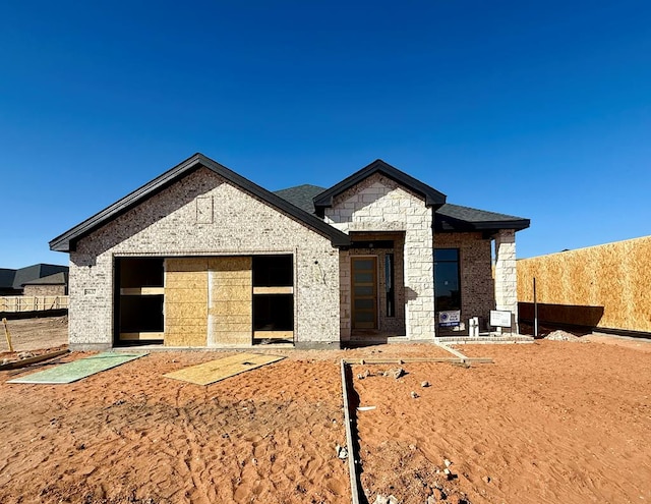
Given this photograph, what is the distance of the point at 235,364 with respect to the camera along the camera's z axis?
30.5 ft

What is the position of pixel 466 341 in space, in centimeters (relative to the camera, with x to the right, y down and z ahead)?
(526, 334, 1202)

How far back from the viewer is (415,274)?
12.1 m

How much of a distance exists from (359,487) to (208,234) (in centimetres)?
936

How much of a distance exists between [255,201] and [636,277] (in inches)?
599

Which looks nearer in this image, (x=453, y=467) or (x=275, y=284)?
(x=453, y=467)

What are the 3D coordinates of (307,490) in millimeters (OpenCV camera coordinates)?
(-202, 2708, 3660)

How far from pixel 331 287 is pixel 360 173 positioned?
4.42m

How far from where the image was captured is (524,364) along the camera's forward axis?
9.17 m

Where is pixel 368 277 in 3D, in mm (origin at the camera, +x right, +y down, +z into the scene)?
(1941, 1142, 14445)

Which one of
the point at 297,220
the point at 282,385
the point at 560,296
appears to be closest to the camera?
the point at 282,385

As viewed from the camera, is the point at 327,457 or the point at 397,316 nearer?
the point at 327,457

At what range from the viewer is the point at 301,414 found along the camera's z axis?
570cm

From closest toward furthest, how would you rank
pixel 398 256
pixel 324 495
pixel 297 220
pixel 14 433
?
pixel 324 495 < pixel 14 433 < pixel 297 220 < pixel 398 256

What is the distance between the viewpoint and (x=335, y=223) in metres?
12.2

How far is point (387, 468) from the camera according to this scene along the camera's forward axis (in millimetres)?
4031

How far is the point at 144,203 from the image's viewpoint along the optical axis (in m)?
11.2

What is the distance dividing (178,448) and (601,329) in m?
17.3

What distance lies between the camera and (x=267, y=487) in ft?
12.2

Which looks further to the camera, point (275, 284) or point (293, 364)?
point (275, 284)

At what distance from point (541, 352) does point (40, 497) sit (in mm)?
12552

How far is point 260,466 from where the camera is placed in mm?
4133

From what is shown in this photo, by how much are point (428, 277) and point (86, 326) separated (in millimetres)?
12170
